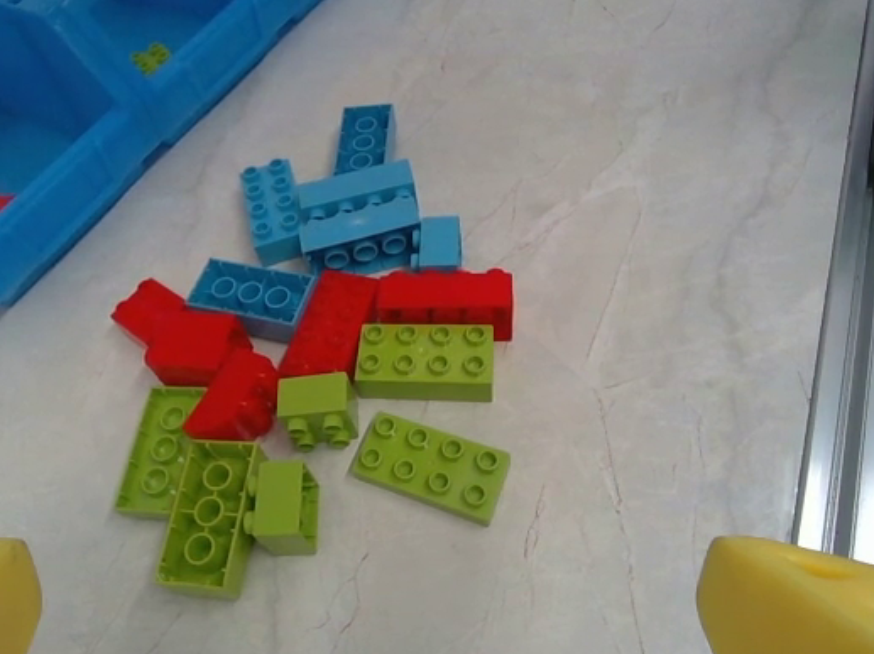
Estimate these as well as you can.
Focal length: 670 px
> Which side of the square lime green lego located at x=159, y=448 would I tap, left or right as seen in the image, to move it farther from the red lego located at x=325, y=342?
right
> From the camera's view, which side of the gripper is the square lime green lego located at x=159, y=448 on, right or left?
left
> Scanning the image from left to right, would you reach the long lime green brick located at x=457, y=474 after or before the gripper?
after
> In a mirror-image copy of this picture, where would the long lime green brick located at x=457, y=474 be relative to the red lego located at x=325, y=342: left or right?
left
